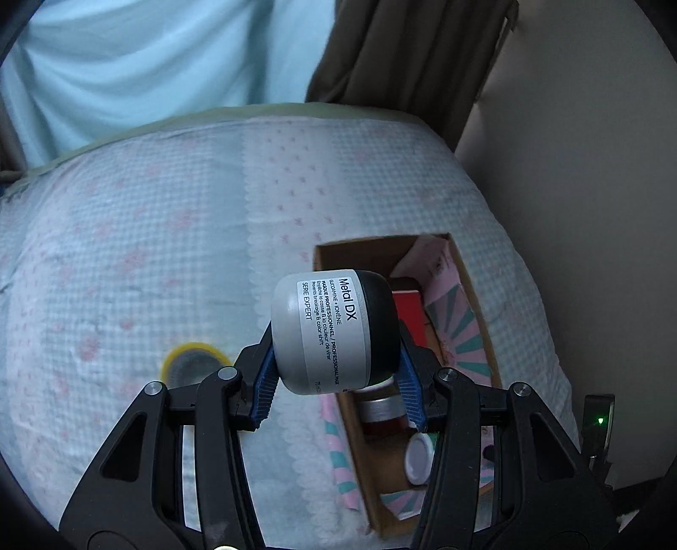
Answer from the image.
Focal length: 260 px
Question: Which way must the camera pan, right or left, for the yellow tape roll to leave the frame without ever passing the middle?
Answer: right

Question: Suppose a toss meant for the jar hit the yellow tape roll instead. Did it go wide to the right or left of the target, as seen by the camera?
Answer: left

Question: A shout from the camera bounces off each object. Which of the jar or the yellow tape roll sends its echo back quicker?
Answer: the jar

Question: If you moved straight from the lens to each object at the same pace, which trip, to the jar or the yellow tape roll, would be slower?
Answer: the yellow tape roll

